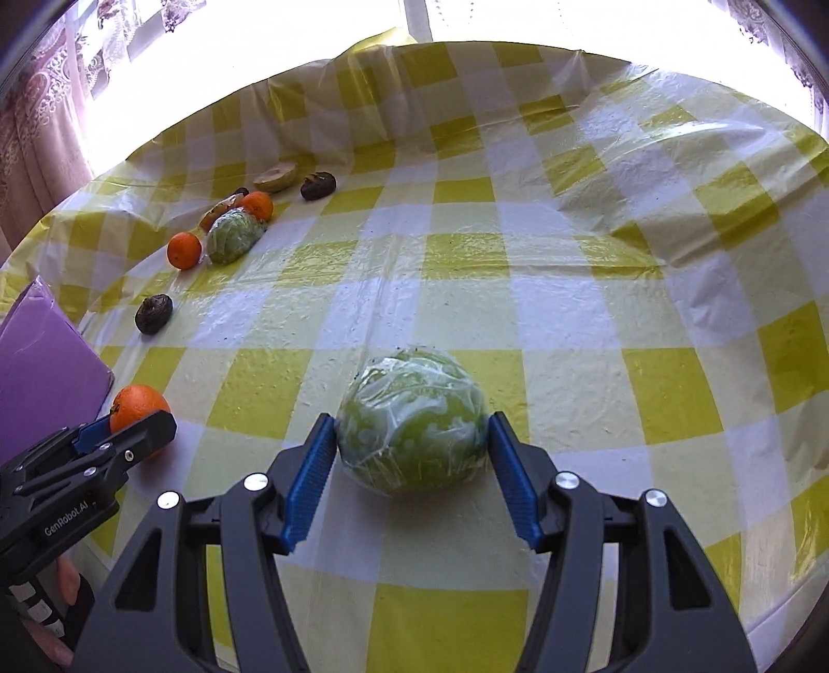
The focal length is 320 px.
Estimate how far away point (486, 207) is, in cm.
25.8
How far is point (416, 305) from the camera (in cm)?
18.8
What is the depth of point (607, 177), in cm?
20.9
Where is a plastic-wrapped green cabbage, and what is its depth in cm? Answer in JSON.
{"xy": [413, 417], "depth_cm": 9.6}
